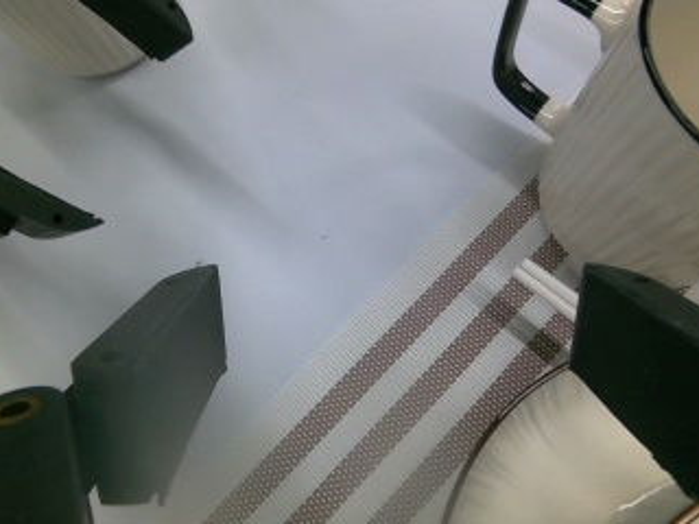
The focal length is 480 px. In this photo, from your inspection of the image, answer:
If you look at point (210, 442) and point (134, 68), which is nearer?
point (210, 442)

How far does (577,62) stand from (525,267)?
0.424ft

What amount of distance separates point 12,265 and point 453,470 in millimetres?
218

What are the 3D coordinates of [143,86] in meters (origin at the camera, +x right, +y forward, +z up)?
(-0.107, 0.246, 0.091)

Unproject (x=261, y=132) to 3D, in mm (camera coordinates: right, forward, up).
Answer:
(-43, 233, 64)

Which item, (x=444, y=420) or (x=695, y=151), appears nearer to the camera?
(x=695, y=151)

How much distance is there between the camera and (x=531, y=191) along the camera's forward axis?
21.5 cm

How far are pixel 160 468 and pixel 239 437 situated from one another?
129 millimetres

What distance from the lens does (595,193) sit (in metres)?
0.16

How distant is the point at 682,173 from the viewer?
12.2cm

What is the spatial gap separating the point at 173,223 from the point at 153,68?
9.0 cm

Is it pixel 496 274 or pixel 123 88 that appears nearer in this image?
pixel 496 274

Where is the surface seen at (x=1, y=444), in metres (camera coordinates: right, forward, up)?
(-0.041, 0.056, -0.021)

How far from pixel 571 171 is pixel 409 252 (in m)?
0.07

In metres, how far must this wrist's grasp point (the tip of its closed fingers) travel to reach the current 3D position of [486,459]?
0.09

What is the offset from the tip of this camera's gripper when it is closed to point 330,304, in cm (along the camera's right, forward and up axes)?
(-1.8, 9.4, -1.0)

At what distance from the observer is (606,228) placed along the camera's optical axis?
0.17 metres

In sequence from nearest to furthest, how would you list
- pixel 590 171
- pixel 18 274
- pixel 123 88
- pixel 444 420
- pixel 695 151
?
pixel 695 151
pixel 590 171
pixel 444 420
pixel 18 274
pixel 123 88

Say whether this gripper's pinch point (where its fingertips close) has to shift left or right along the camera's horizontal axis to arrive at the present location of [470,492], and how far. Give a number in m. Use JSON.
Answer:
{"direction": "right", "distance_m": 0.031}

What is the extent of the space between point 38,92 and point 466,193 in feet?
0.75

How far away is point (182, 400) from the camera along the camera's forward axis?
3.07 inches

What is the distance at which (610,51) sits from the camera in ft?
0.47

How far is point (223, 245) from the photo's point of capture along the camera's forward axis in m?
0.22

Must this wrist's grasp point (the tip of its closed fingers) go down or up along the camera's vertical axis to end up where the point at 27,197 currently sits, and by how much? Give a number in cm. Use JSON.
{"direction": "up", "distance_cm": 2.5}

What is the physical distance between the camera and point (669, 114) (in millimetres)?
117

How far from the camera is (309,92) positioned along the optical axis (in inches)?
9.37

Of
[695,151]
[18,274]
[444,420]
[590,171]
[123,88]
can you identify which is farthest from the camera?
[123,88]
